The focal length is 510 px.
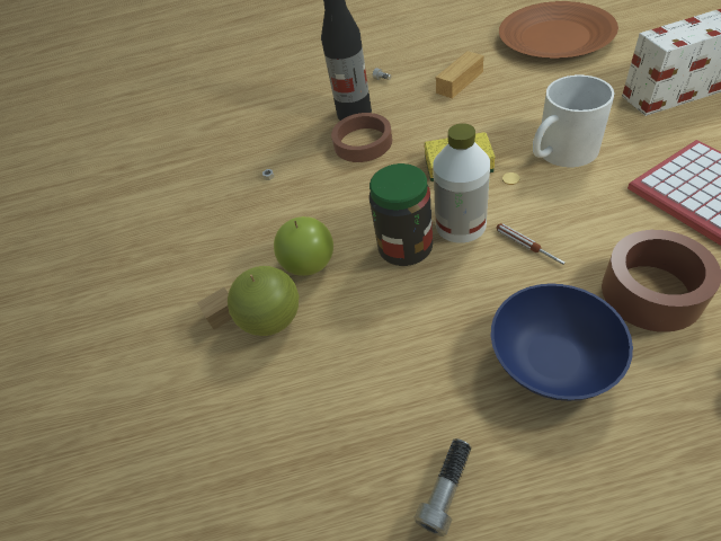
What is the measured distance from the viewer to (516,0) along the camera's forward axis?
104.7 centimetres

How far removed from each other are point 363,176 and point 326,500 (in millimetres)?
463

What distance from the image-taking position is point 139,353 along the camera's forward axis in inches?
24.85

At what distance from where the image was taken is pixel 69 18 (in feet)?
4.365

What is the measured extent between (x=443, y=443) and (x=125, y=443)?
341 millimetres

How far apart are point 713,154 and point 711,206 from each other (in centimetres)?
10.0

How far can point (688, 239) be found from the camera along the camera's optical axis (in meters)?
0.560

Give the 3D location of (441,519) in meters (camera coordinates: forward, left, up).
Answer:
(0.440, -0.069, -0.213)

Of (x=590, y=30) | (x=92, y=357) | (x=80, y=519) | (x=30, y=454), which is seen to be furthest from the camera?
(x=590, y=30)

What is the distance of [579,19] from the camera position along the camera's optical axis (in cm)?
95.2

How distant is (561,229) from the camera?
65.7cm

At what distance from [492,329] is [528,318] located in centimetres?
6.2

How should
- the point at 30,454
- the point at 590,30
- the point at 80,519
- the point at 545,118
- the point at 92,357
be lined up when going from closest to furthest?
the point at 80,519, the point at 30,454, the point at 92,357, the point at 545,118, the point at 590,30

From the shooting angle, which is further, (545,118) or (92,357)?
(545,118)

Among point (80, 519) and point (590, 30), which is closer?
point (80, 519)

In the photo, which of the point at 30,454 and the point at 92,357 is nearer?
the point at 30,454

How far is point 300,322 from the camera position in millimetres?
625

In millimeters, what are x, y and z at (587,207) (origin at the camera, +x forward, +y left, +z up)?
(673, -297, 82)

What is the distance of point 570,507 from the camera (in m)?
0.457

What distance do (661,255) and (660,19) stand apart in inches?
23.16

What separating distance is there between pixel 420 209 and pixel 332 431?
260mm

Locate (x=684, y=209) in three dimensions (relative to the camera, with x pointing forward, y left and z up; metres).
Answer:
(0.631, -0.397, 0.075)

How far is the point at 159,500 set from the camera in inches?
20.24
